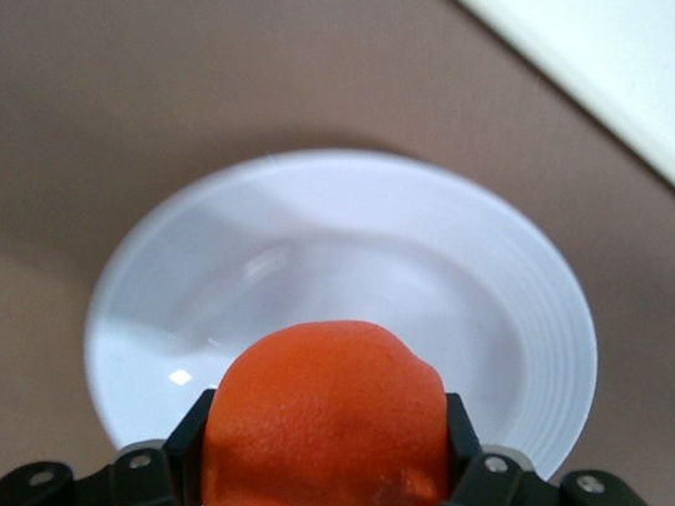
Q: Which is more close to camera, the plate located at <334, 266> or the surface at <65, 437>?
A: plate located at <334, 266>
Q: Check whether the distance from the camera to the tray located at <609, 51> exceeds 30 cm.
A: No
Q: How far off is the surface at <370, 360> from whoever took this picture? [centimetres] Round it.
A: 14
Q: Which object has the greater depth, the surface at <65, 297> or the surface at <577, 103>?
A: surface at <65, 297>
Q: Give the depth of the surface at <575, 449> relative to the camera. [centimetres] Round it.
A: 26
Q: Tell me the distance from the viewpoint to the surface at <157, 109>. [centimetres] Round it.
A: 20
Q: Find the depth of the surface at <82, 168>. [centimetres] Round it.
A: 21
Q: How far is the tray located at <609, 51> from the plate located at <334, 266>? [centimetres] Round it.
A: 13
